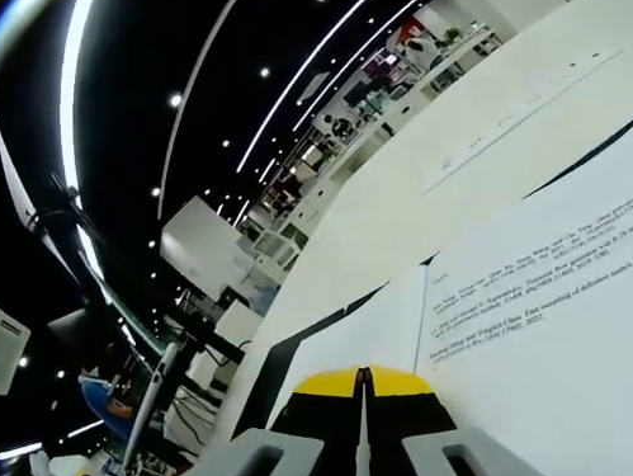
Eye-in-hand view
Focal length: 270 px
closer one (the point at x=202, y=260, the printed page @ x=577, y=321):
printed page @ x=577, y=321
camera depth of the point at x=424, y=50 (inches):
123.2
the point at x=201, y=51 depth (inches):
81.6
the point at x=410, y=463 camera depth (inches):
1.7
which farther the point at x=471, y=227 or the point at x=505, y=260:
point at x=471, y=227
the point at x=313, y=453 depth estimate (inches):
1.9
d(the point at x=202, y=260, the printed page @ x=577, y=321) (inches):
183.8
